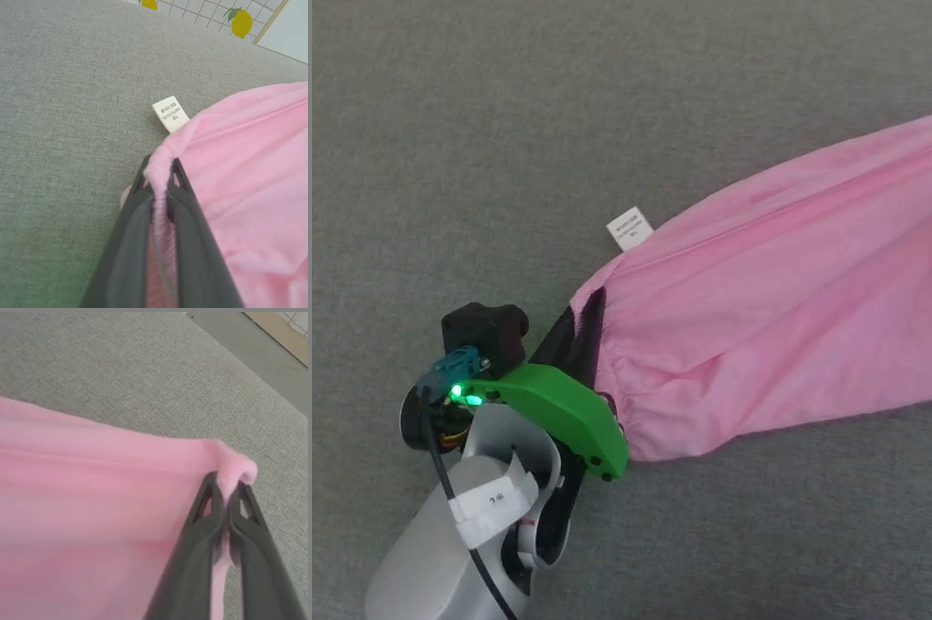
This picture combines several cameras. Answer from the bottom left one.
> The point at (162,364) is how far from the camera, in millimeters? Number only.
219
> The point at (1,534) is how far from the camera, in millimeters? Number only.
150
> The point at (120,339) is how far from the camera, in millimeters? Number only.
220
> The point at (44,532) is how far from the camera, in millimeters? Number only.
151
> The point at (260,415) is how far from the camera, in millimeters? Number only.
220
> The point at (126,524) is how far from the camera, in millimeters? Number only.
151
